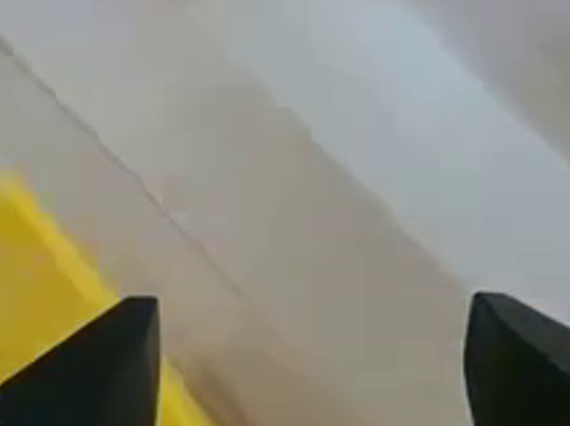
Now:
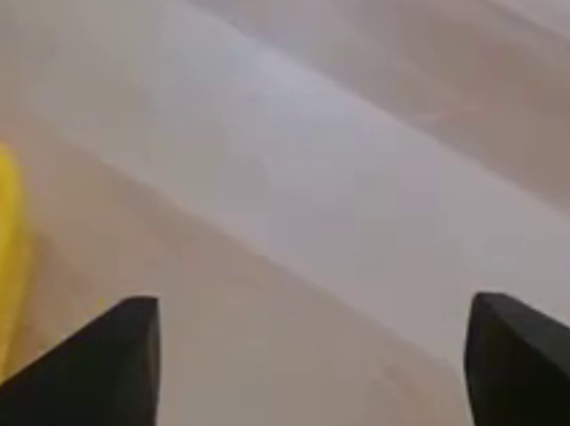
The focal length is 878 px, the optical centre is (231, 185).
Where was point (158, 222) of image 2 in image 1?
[385, 213]
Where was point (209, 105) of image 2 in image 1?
[455, 123]
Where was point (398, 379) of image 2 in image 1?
hidden
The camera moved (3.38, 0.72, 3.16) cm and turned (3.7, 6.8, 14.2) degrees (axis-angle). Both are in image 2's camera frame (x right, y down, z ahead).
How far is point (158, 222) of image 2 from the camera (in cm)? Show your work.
In image 1: (385, 213)
Lens distortion: small
Without the rotation = (385, 213) rotated by (-3.7, -6.8, -14.2) degrees = (290, 243)
Parallax in x = 290 - 158 = 132 px
Pixels from centre = 290 - 231 = 59 px
Depth = (focal length · move right - pixels from centre · move ahead) / parallax = (878 · 3.38 - 59 · 3.16) / 132 = (2967.64 - 186.44) / 132 = 2781.2 / 132 = 21.1 cm
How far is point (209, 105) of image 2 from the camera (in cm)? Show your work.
In image 1: (455, 123)
Lens distortion: small
Without the rotation = (455, 123) rotated by (-3.7, -6.8, -14.2) degrees = (333, 141)
Parallax in x = 333 - 209 = 124 px
Pixels from centre = 333 - 231 = 102 px
Depth = (focal length · move right - pixels from centre · move ahead) / parallax = (878 · 3.38 - 102 · 3.16) / 124 = (2967.64 - 322.32) / 124 = 2645.32 / 124 = 21.3 cm
